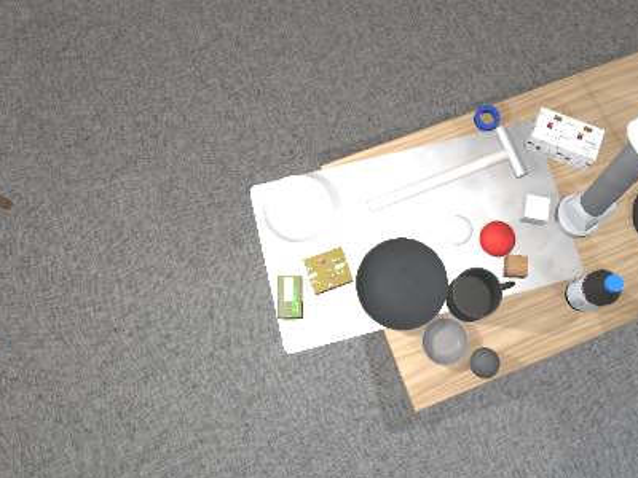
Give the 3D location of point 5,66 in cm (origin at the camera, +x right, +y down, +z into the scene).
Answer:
(-92.0, -51.5, 222.0)

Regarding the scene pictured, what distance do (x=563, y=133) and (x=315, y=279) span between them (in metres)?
0.57

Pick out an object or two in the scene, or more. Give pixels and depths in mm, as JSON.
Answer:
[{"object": "bottle", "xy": [594, 290], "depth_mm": 1262}, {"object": "ball", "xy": [456, 230], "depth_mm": 1385}, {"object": "box", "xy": [563, 139], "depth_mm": 1389}]

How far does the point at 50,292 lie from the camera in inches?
82.32

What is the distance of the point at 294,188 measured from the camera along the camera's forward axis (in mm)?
1461

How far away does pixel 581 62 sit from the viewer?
2.15 m

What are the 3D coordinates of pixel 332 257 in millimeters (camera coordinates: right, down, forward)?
(28, 34, 1416)

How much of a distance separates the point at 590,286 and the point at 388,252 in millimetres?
386

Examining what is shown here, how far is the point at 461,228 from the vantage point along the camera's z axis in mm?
1384

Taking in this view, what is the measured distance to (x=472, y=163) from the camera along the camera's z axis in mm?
1441

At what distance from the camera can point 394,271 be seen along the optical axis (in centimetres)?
143.0

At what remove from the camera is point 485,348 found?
4.472 feet

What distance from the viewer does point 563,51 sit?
7.088 feet
